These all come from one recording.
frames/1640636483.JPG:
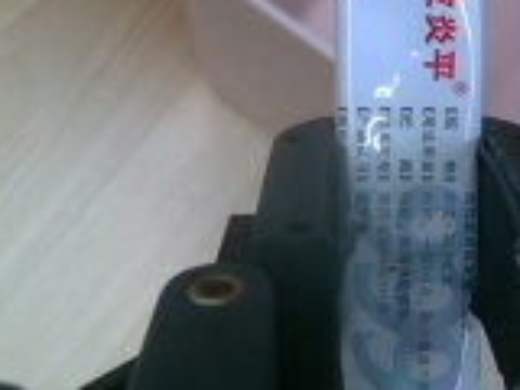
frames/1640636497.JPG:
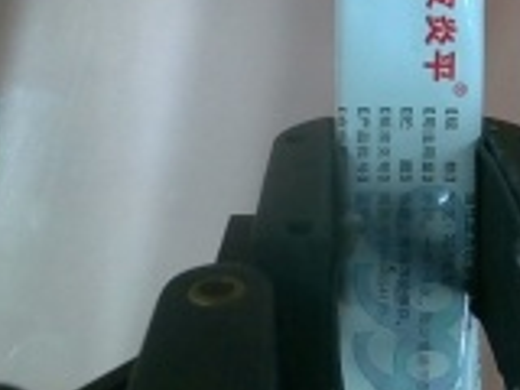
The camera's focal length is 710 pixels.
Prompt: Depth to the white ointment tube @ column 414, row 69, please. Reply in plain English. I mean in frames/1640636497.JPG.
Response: The white ointment tube @ column 414, row 69 sits about 9.5 centimeters away.

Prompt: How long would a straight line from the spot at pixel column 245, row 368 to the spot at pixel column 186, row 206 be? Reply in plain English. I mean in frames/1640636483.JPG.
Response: ~23.0 centimeters

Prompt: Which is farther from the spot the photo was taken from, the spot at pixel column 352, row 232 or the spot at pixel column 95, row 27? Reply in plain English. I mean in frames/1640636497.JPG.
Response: The spot at pixel column 95, row 27 sits farther back.

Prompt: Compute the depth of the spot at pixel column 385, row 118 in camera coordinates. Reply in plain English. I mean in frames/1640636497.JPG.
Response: The camera is 9.6 centimeters from the spot at pixel column 385, row 118.

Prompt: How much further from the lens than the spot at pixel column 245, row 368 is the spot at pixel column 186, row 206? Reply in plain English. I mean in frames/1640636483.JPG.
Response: My estimate is 22.8 centimeters.

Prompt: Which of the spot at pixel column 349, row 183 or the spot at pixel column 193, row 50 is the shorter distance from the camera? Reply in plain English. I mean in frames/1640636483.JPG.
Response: The nearer one is the spot at pixel column 349, row 183.

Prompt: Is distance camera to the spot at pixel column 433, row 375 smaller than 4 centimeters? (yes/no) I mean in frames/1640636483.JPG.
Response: No.

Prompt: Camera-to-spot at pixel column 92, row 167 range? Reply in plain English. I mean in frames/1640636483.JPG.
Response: About 29.0 centimeters from the camera.

